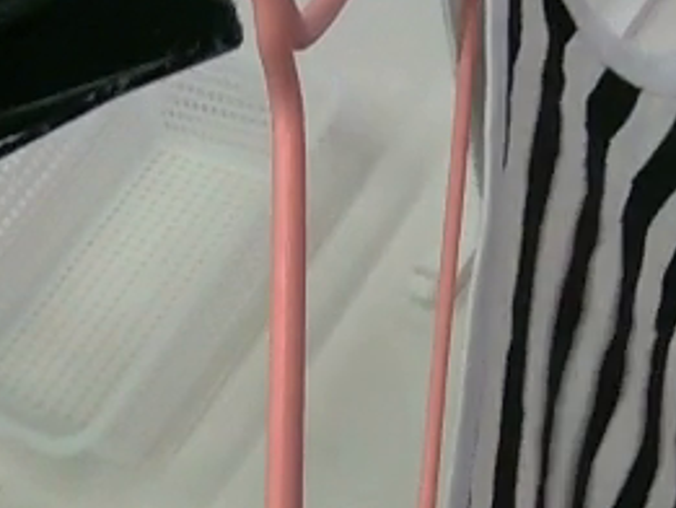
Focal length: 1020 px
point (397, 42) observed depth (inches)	35.9
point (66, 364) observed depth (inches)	30.8
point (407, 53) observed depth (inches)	35.4
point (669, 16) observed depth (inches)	33.2
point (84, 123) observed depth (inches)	34.1
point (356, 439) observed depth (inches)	26.7
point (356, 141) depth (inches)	33.6
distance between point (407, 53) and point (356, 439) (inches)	14.6
